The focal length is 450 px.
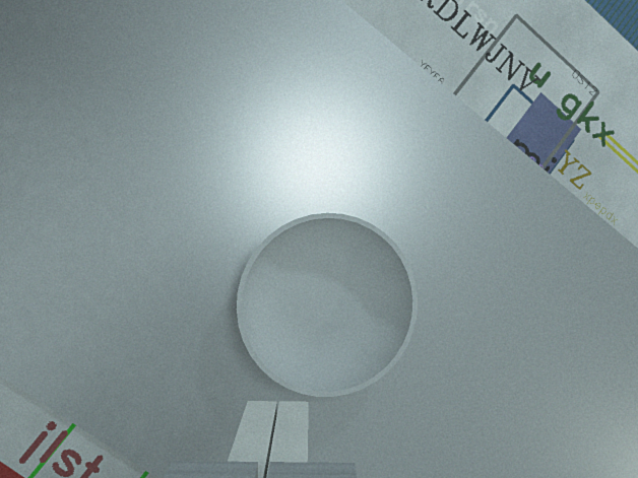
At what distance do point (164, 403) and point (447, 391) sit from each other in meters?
0.18

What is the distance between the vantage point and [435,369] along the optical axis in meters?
0.29

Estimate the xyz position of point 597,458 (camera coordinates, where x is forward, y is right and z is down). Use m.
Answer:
(0.311, 0.190, 0.150)

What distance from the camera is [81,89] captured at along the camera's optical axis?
0.26 metres

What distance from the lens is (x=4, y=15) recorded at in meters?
0.26

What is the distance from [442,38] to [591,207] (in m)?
0.16

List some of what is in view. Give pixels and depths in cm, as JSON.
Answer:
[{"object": "bowl", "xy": [326, 304], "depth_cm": 28.0}]

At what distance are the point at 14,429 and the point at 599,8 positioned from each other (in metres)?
1.57

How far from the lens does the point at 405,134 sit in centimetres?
29.4

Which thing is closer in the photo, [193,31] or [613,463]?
[193,31]

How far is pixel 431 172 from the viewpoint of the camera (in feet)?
0.97

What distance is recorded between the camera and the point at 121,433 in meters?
0.26

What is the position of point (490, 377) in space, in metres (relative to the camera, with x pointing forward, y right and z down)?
(0.300, 0.113, 0.091)

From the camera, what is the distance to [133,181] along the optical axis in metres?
0.27

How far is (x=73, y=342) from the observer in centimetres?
26.1

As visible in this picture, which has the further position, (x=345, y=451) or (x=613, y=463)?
(x=613, y=463)

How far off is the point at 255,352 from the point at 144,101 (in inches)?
6.33
